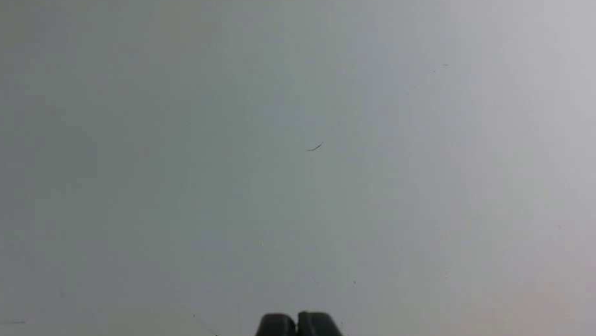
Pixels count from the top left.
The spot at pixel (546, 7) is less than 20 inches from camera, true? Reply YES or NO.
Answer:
YES
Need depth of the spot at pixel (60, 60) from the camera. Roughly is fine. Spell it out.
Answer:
twelve inches
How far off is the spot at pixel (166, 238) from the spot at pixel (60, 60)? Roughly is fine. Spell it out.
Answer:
four inches
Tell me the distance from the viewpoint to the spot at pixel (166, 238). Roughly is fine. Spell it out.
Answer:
twelve inches
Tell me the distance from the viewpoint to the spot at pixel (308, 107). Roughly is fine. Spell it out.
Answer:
twelve inches
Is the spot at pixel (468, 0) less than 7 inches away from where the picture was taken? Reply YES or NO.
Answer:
NO
